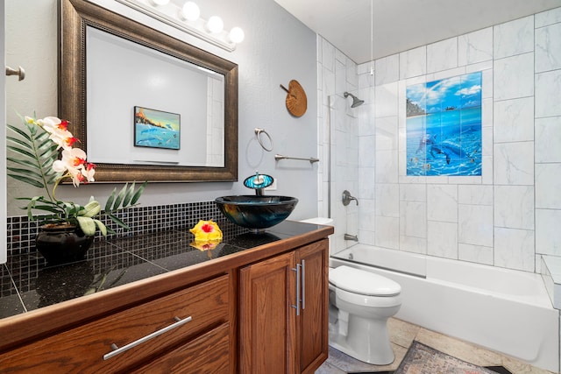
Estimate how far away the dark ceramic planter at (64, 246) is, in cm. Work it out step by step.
Opposite edges: (35, 241), (93, 241)
Real size ≈ 17.4 cm
Apparent size = 93 − 35 = 58 px
Focal length ≈ 270 px
Depth = focal length × real size ÷ apparent size = 270 × 17.4 ÷ 58 = 81.0 cm
